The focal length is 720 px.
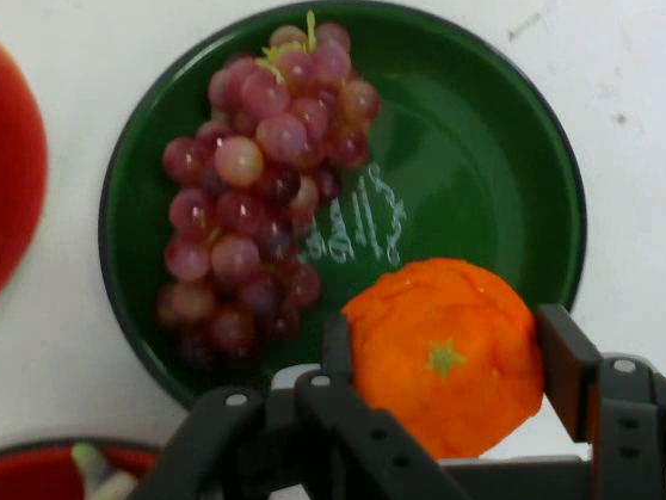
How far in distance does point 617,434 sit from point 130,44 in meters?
0.340

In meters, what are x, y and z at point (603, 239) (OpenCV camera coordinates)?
(0.133, -0.005, 0.359)

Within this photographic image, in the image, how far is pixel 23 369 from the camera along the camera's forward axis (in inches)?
13.73

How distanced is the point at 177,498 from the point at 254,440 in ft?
0.091

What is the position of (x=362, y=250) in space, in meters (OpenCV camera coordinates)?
(0.014, 0.000, 0.356)

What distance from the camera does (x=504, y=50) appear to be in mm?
383

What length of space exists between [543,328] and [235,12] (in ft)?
0.895

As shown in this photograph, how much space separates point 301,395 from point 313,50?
9.09 inches

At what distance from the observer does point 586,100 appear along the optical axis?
37.6cm

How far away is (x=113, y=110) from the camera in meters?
0.378

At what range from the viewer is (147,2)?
391 mm

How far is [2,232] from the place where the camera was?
0.334 m

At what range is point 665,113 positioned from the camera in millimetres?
373

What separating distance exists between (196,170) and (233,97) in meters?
0.037

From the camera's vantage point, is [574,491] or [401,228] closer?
[574,491]

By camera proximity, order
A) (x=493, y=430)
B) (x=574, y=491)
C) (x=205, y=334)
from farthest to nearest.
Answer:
1. (x=205, y=334)
2. (x=493, y=430)
3. (x=574, y=491)

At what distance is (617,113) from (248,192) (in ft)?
0.654

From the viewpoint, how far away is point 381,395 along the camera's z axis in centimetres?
17.2

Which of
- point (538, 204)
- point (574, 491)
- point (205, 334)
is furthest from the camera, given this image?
point (538, 204)

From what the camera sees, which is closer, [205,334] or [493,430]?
[493,430]

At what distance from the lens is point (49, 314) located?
354mm

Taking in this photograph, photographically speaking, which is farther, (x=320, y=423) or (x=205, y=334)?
(x=205, y=334)

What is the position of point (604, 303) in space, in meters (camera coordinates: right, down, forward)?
(0.131, 0.026, 0.352)
